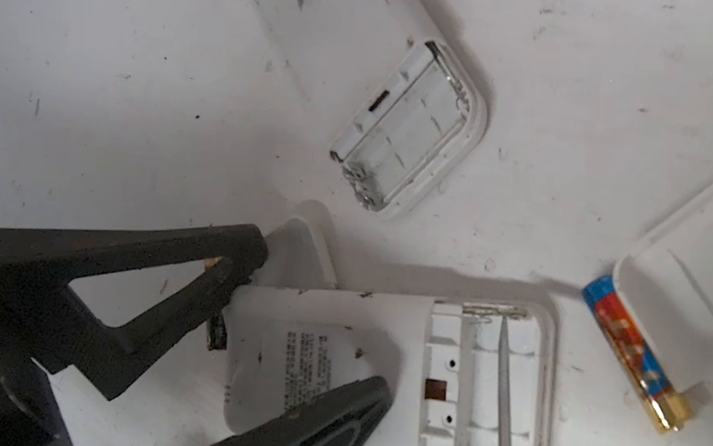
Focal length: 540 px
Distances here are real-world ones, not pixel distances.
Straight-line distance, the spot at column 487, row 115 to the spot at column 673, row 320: 8.6 centimetres.
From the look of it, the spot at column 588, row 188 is 15.2 centimetres from the camera.
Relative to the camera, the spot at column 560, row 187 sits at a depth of 15.7 centimetres.
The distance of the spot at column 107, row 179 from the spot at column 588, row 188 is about 25.3 centimetres.
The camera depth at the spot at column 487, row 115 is 17.9 centimetres.
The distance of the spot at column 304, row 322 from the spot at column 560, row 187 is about 9.6 centimetres.
